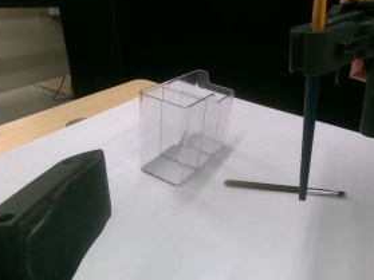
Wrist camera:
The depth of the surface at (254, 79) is 988 millimeters.
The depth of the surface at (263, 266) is 253 millimeters.
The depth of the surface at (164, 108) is 304 millimeters.
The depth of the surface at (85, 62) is 1320 millimeters.
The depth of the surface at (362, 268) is 253 millimeters.
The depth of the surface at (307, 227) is 297 millimeters.
